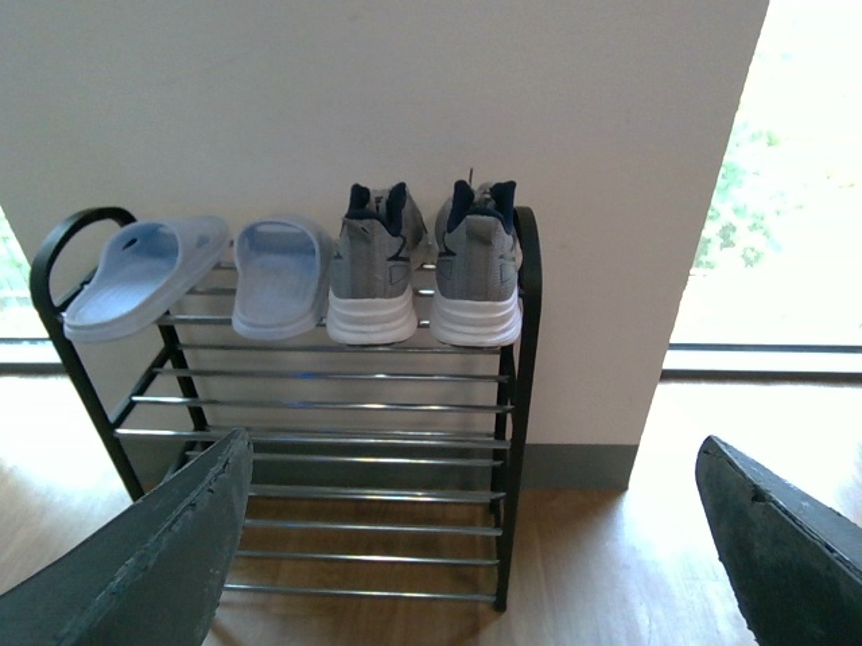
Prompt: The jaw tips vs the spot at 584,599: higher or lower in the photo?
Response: The jaw tips are higher in the photo.

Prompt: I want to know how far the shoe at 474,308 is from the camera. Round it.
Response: From the lens, the shoe at 474,308 is about 43 cm away.

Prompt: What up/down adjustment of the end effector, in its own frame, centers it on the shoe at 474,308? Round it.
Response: In gripper coordinates, the vertical correction needed to align with the shoe at 474,308 is 13 cm down.

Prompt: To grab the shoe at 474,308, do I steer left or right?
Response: To bring the tool in line with the shoe at 474,308, nudge it right.

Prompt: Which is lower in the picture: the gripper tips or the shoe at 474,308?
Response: In the picture, the gripper tips appear lower than the shoe at 474,308.

